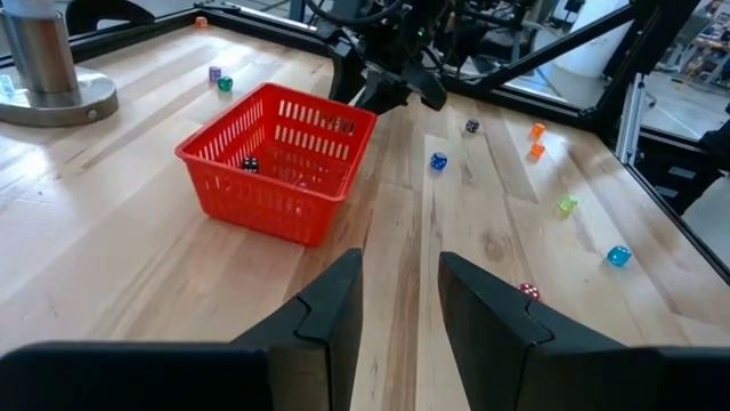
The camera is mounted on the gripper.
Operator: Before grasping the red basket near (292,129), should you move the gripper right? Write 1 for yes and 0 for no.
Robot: 0
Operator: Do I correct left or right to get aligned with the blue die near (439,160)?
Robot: right
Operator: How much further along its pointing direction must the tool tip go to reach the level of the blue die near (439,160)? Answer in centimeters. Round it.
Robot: around 31cm
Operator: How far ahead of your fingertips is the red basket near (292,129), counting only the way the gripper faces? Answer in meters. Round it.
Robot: around 0.27m
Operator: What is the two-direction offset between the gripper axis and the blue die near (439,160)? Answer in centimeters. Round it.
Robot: right 7cm / down 4cm
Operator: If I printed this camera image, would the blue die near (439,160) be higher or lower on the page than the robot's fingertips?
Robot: higher
